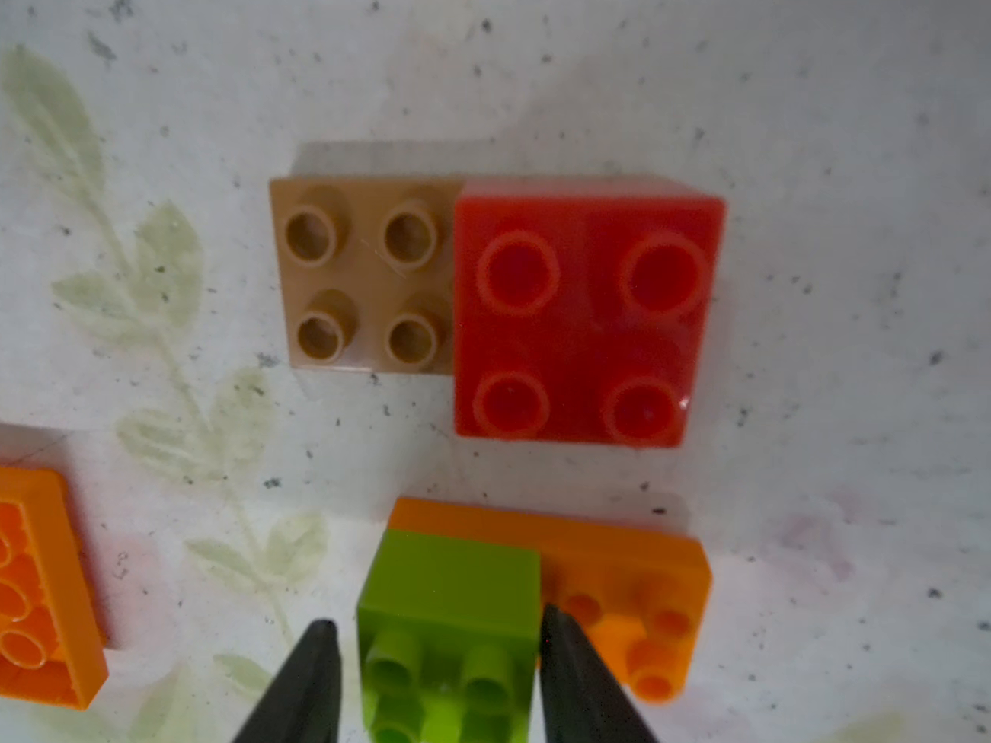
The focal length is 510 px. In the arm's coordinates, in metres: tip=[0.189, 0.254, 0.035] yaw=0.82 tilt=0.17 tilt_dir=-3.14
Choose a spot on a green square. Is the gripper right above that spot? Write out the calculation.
Green square: at (445, 604)
Going straight down, the gripper lands at: (438, 646)
Error right in the picture ≈ 0.002 m
Error up in the picture ≈ 0.010 m
Picture right, in the arm's axes = (cos(yaw), sin(yaw)) = (cos(0.82), sin(0.82)) = (0.682, 0.731)
Picture up, in the arm's axes = (-sin(yaw), cos(yaw)) = (-0.731, 0.682)
Move = error right · picture right + error up · picture up = 0.002 · (0.682, 0.731) + 0.010 · (-0.731, 0.682) = (-0.006, 0.008) m
New position = tip + move = (0.189, 0.254) + (-0.006, 0.008) = (0.183, 0.262) m
Length of the move = √((-0.006)² + 0.008²) = 0.010 m
Lined up (within 0.02 m)? 0.010 < 0.02, so yes
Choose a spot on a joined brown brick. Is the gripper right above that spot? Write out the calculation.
Joined brown brick: at (359, 272)
Going straight down, the gripper lands at: (438, 646)
Error right in the picture ≈ -0.015 m
Error up in the picture ≈ 0.063 m
Picture right, in the arm's axes = (cos(yaw), sin(yaw)) = (cos(0.82), sin(0.82)) = (0.682, 0.731)
Picture up, in the arm's axes = (-sin(yaw), cos(yaw)) = (-0.731, 0.682)
Move = error right · picture right + error up · picture up = -0.015 · (0.682, 0.731) + 0.063 · (-0.731, 0.682) = (-0.056, 0.032) m
New position = tip + move = (0.189, 0.254) + (-0.056, 0.032) = (0.133, 0.286) m
Length of the move = √((-0.056)² + 0.032²) = 0.064 m
Lined up (within 0.02 m)? 0.064 ≥ 0.02, so no
